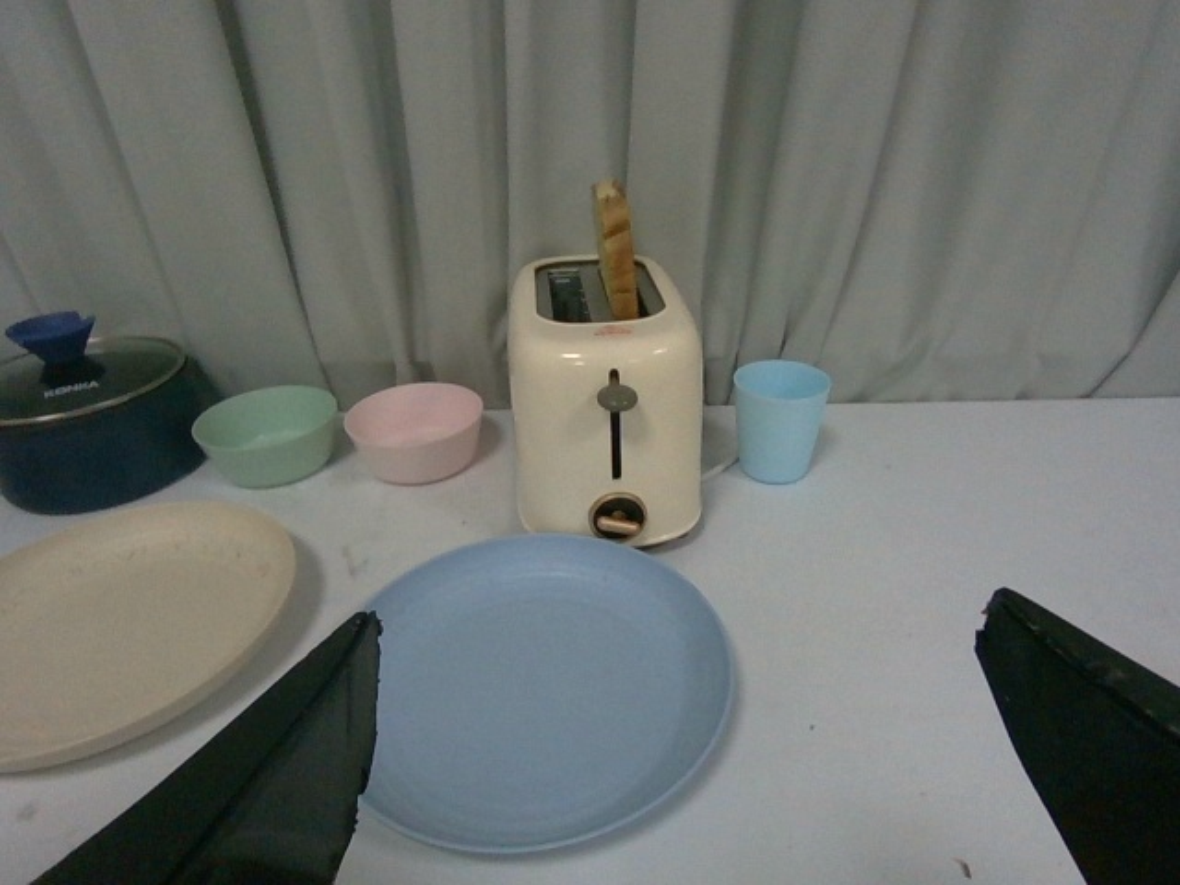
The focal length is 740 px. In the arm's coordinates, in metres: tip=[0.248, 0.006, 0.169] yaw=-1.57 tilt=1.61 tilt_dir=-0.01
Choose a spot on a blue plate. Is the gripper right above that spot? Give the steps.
Blue plate: pixel (555, 696)
Where the gripper would land: below the picture
Gap right in the picture ≈ -0.035 m
Gap up in the picture ≈ 0.223 m
Picture right, in the arm's axes = (cos(yaw), sin(yaw)) = (cos(-1.57), sin(-1.57)) = (0.001, -1.000)
Picture up, in the arm's axes = (-sin(yaw), cos(yaw)) = (1.000, 0.001)
Move = gap right × picture right + gap up × picture up = -0.035 × (0.001, -1.000) + 0.223 × (1.000, 0.001) = (0.223, 0.035) m
Target = tip + move = (0.248, 0.006) + (0.223, 0.035) = (0.471, 0.041) m
Distance to move = √(0.223² + 0.035²) = 0.226 m
Lined up (within 0.02 m)? 0.226 ≥ 0.02, so no
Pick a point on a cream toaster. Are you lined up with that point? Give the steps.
Cream toaster: pixel (609, 395)
Where the gripper would land: below the picture
Gap right in the picture ≈ 0.000 m
Gap up in the picture ≈ 0.331 m
Picture right, in the arm's axes = (cos(yaw), sin(yaw)) = (cos(-1.57), sin(-1.57)) = (0.001, -1.000)
Picture up, in the arm's axes = (-sin(yaw), cos(yaw)) = (1.000, 0.001)
Move = gap right × picture right + gap up × picture up = 0.000 × (0.001, -1.000) + 0.331 × (1.000, 0.001) = (0.331, 0.000) m
Target = tip + move = (0.248, 0.006) + (0.331, 0.000) = (0.579, 0.006) m
Distance to move = √(0.331² + 0.000²) = 0.331 m
Lined up (within 0.02 m)? 0.331 ≥ 0.02, so no
